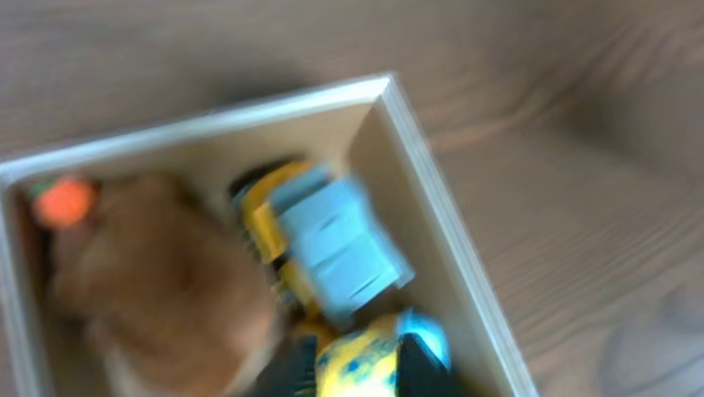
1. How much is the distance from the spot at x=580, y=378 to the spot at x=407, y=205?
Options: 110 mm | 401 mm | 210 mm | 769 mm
210 mm
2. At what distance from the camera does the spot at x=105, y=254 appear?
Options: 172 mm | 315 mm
172 mm
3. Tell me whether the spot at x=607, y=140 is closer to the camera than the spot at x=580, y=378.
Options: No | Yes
No
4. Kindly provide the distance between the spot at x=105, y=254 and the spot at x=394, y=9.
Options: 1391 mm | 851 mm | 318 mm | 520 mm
318 mm
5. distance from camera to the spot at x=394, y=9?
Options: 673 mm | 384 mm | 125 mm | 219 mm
384 mm
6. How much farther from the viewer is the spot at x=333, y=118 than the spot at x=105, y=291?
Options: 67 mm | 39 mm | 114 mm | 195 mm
67 mm
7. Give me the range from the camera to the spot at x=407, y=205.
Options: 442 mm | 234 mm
234 mm
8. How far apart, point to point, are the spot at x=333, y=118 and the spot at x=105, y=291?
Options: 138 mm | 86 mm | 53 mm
138 mm
